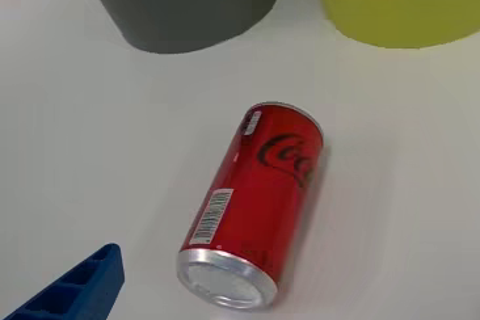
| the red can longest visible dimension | 4.5 inches |
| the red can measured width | 1.9 inches |
